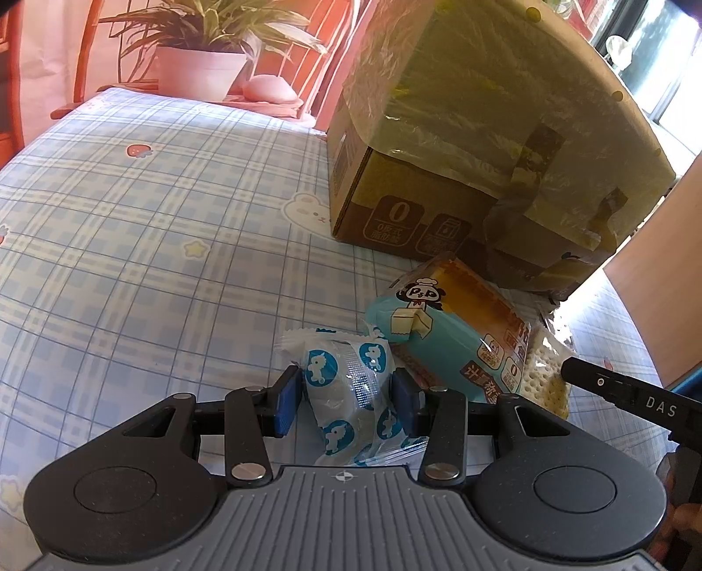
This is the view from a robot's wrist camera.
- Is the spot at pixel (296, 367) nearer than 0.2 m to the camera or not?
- yes
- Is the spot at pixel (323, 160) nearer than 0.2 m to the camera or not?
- no
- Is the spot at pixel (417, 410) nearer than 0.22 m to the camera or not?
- yes
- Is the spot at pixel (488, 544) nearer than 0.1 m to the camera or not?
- yes
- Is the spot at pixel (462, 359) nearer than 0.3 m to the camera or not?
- yes
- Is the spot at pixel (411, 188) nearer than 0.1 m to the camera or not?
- no
